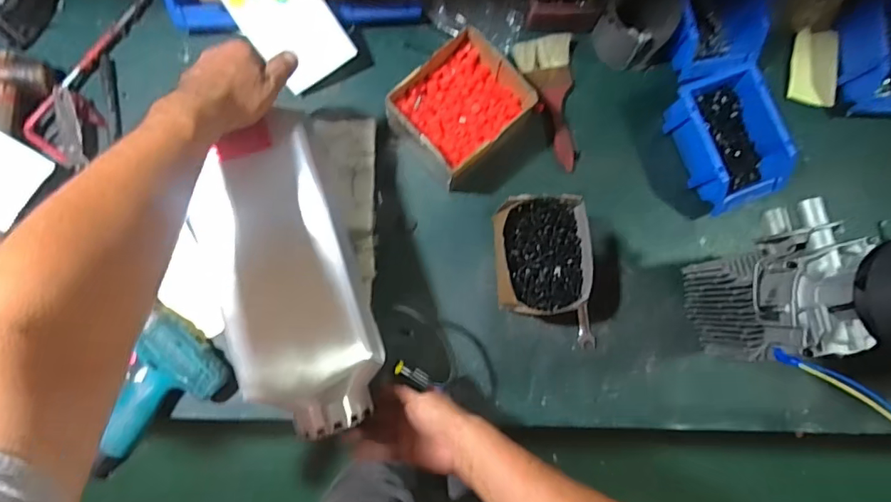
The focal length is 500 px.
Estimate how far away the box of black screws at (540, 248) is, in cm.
65.7
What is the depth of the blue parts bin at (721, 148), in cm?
70.0
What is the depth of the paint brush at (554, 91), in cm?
71.7
